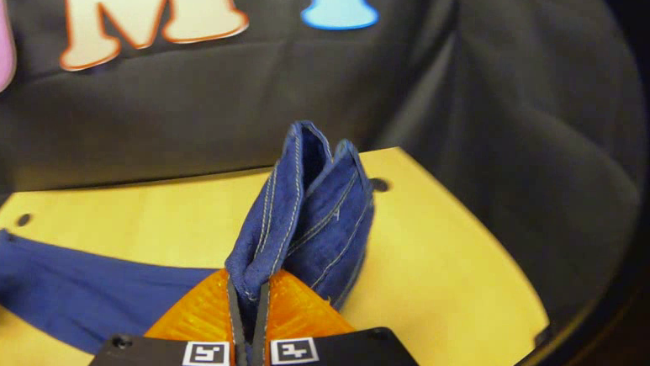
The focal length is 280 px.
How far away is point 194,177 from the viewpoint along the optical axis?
48.8 cm

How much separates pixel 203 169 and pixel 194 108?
5.66 inches

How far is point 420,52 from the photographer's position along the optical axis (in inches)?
21.25

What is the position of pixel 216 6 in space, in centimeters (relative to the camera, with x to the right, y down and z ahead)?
(-14.3, -29.8, 30.1)

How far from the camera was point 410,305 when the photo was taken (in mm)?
282

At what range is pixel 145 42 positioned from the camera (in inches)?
11.42

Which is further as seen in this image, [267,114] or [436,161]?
[436,161]

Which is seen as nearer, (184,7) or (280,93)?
(184,7)

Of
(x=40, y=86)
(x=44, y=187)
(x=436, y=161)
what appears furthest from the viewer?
(x=436, y=161)

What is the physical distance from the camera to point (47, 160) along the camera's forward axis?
33.6 centimetres

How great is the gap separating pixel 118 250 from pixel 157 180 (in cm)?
20.6

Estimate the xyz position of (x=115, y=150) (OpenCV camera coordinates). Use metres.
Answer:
(-0.384, -0.061, 0.393)

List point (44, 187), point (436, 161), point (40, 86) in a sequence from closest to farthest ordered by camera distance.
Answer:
point (40, 86) → point (44, 187) → point (436, 161)

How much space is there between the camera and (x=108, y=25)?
0.241m

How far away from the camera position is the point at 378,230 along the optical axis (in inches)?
15.45

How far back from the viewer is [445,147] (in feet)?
2.262

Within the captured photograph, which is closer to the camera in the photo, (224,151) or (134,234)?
(134,234)

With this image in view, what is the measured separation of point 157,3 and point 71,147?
1.175ft

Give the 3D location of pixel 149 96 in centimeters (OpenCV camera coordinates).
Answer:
(-28.2, -15.9, 35.5)

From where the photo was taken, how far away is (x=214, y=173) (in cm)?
50.3

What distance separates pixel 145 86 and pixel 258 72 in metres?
0.193

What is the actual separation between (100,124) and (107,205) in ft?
0.567

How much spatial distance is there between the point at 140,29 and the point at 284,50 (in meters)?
0.240
